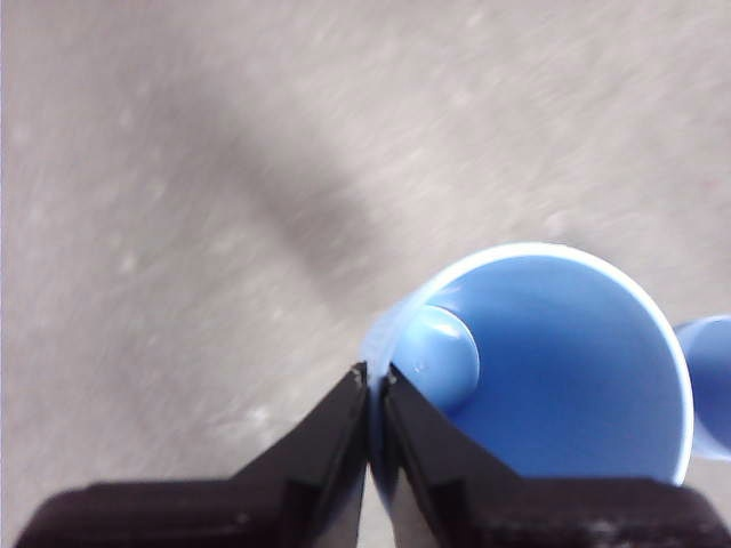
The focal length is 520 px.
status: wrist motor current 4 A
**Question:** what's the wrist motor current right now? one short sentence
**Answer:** the wrist motor current is 4 A.

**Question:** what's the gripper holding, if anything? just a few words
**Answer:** the side of a blue cup

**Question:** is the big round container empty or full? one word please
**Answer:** empty

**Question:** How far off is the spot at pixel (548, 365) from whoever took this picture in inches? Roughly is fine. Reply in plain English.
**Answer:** The spot at pixel (548, 365) has a depth from the camera of 7 in.

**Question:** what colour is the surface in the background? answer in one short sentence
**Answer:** the surface is grey.

